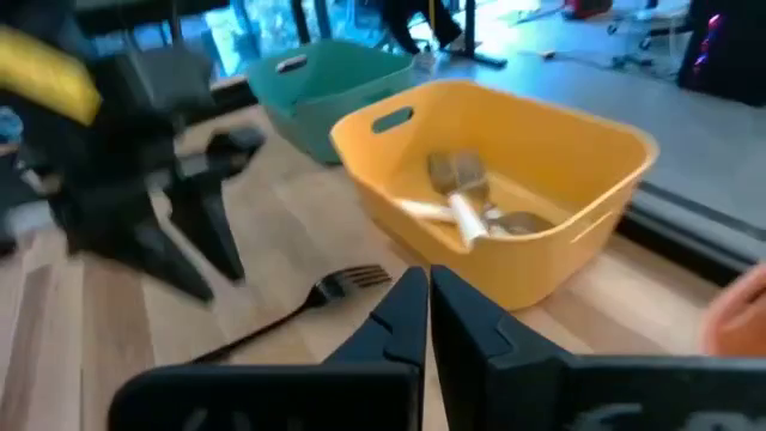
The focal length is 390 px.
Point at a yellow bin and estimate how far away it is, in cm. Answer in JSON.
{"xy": [567, 159], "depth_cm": 29.0}
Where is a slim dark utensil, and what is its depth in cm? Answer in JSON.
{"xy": [357, 277], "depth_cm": 28.7}
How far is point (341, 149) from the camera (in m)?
0.308
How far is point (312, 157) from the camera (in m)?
0.429
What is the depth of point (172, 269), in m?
0.214
